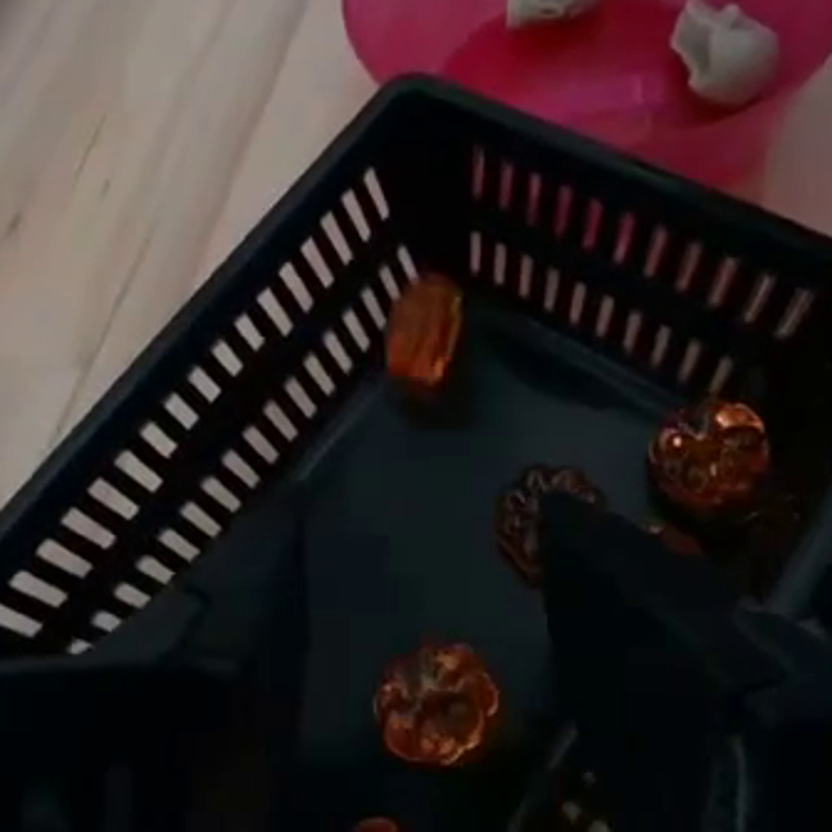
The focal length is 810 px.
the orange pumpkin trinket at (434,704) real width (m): 0.022
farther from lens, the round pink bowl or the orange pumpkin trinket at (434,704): round pink bowl
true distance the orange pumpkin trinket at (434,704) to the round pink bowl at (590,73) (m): 0.166
